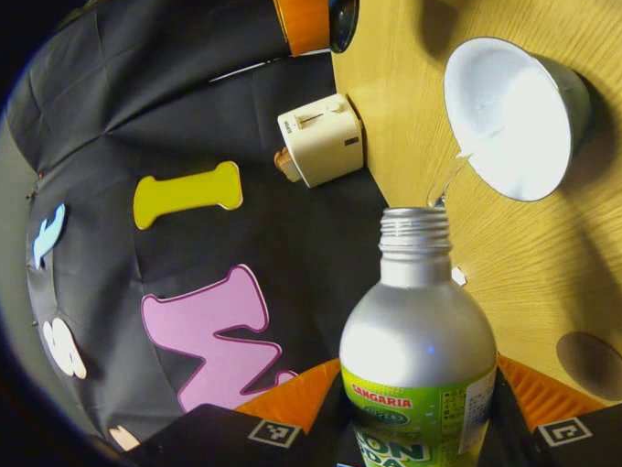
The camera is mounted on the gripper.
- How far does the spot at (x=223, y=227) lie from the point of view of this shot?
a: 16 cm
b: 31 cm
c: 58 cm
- c
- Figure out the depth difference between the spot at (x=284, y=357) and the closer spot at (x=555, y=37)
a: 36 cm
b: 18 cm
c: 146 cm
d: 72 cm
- a
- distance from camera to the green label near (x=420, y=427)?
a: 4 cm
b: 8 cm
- b
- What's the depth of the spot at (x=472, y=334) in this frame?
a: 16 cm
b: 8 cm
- b
